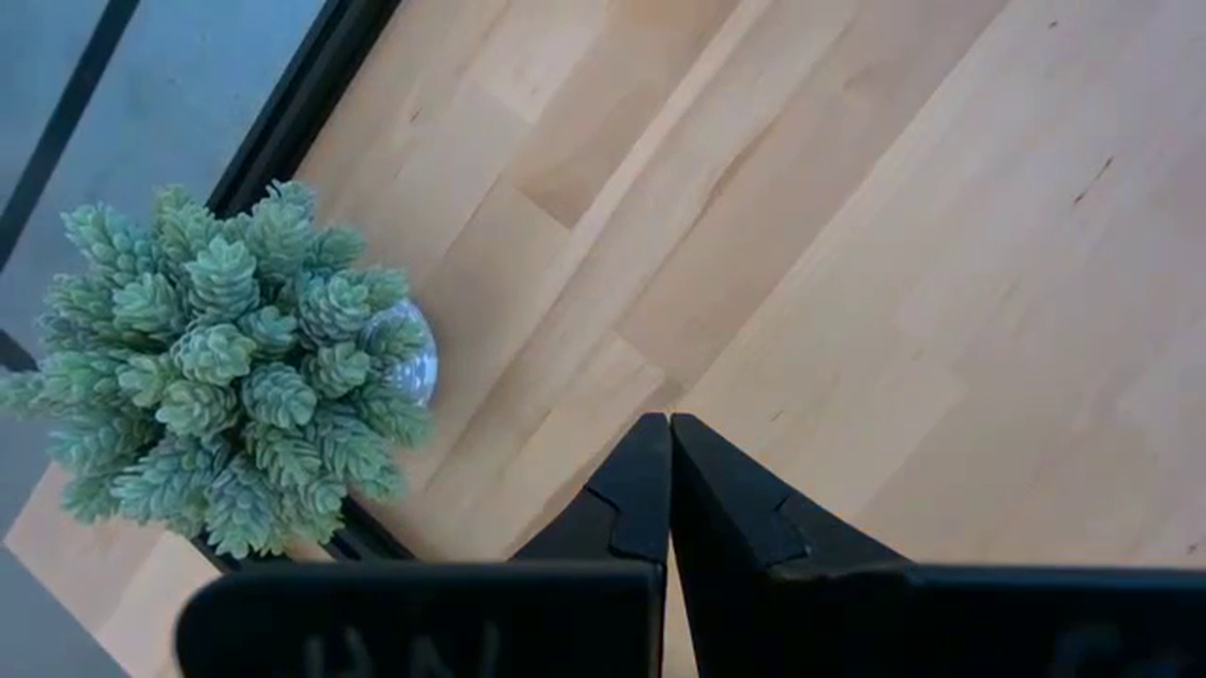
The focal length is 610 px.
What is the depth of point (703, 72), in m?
0.283
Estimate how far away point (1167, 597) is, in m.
0.034
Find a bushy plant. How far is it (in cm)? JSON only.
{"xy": [211, 385], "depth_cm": 19.6}
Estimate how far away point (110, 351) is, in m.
0.204
